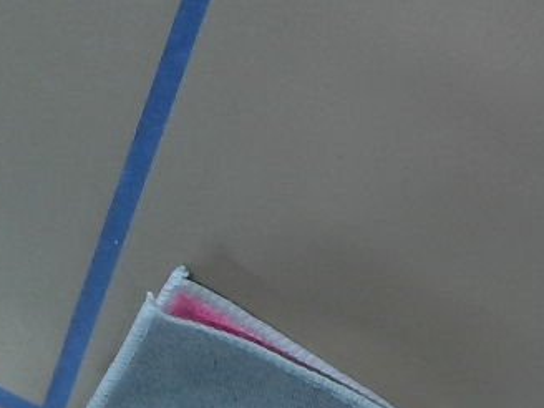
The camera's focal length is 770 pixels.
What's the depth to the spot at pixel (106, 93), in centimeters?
30.6 cm
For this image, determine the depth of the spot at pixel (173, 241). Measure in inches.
12.5 in
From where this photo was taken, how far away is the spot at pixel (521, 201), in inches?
10.8 in
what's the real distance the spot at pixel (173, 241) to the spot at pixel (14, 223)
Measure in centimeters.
7.0 cm
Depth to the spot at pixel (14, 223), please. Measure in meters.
0.336 m
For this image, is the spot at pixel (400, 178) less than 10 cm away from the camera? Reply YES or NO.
NO
